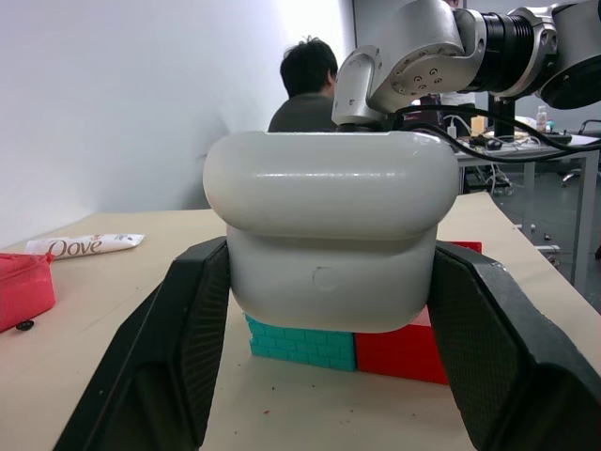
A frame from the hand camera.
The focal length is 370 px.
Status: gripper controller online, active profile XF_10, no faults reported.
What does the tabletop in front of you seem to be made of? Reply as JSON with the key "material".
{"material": "wood"}
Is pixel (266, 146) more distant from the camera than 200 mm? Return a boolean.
false
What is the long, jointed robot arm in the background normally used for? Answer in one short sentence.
It is normally used to move and handle objects automatically.
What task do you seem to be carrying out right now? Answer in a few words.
Gripping and holding a white object.
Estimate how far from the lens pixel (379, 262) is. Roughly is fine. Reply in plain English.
82 mm.
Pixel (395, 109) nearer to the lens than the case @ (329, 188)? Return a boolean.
false
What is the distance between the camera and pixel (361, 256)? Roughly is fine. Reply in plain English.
Roughly 82 mm from the viewpoint.
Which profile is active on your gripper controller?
The active profile is XF_10.
